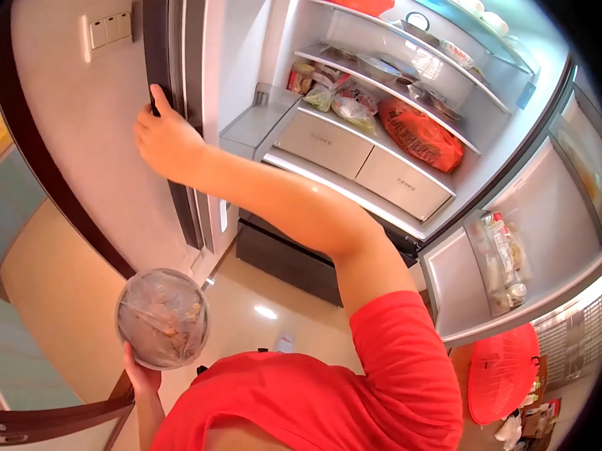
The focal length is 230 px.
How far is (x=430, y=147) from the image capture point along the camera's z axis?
635 mm

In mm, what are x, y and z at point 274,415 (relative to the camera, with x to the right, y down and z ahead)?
(-19, 181, 163)

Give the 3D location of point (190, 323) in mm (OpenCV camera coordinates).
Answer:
(-200, 180, 360)

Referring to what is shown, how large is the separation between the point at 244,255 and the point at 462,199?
3.830ft

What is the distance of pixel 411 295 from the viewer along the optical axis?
202 millimetres

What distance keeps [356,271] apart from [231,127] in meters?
0.41

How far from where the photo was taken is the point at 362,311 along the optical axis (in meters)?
0.21

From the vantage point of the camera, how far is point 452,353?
0.63 meters

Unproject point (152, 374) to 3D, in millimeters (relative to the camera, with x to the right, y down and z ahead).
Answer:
(-288, 297, 315)

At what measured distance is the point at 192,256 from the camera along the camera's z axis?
0.89 metres

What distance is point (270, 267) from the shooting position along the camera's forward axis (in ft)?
4.40

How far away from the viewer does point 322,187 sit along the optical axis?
0.25 m

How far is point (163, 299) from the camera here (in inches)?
14.25

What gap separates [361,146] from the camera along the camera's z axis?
0.73 m
